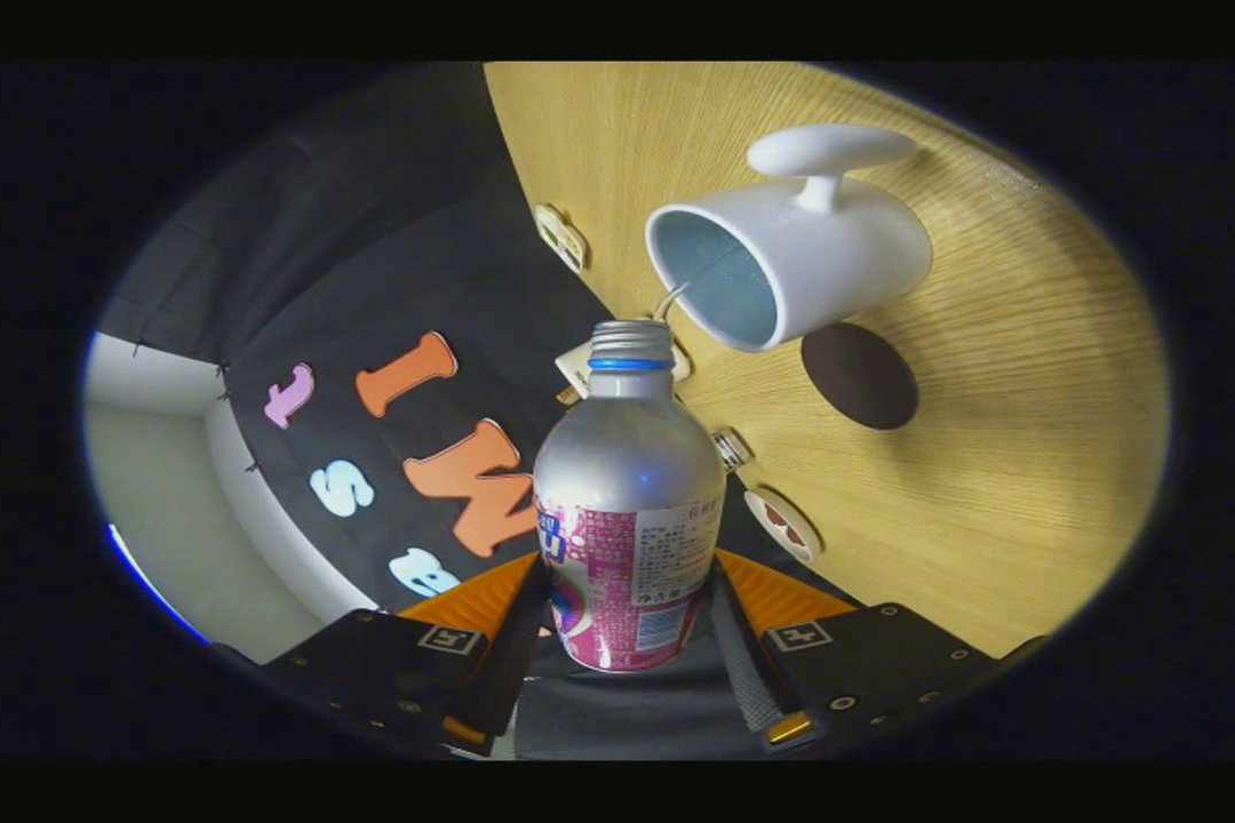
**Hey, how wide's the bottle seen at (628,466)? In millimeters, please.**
58

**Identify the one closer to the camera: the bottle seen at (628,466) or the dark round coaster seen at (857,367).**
bottle

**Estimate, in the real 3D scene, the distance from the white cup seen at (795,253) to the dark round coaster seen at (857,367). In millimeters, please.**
152

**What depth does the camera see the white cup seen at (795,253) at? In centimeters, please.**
9.8

